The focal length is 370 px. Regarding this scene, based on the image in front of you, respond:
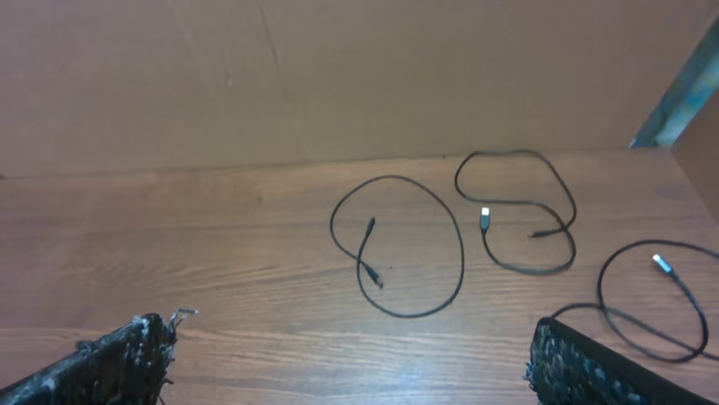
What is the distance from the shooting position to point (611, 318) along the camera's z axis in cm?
54.0

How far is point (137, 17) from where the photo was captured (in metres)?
0.588

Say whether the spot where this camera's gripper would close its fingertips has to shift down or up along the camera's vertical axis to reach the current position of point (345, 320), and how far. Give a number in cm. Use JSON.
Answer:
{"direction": "down", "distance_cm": 15.9}

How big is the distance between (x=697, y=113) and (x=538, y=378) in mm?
825

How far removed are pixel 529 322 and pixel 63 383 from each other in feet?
1.984

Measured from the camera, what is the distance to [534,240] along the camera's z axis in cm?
63.5

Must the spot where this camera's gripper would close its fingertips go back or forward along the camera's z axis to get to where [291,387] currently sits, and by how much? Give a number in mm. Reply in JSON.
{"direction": "forward", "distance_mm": 447}

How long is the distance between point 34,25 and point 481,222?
2.764ft

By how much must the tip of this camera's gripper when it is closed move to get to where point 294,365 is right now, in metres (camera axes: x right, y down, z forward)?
(-0.095, 0.218, 0.466)

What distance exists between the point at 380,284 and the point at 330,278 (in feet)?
0.288

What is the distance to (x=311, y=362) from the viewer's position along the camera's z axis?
22.03 inches

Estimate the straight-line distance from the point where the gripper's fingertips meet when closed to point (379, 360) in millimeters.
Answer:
500

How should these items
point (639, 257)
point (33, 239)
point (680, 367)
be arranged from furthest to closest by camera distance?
point (33, 239), point (639, 257), point (680, 367)

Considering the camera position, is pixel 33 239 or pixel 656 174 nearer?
pixel 656 174

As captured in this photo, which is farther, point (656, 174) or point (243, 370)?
point (656, 174)

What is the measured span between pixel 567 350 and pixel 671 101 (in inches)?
31.21

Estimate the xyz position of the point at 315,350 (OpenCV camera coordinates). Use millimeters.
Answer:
(-65, 235, 571)

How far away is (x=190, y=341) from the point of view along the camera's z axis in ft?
1.985

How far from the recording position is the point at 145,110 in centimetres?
73.8

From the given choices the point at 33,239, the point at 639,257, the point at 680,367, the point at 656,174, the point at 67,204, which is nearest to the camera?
the point at 680,367

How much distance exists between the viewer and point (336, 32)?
1.926 ft

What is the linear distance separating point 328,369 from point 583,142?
64.9 centimetres

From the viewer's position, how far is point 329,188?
77.0cm

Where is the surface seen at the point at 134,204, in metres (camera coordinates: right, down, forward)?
(-0.503, 0.008, 0.819)

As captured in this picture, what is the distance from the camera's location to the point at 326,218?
72.3cm

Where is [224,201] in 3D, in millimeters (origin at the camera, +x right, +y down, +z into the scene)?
(-286, 2, 787)

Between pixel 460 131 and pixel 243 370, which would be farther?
pixel 460 131
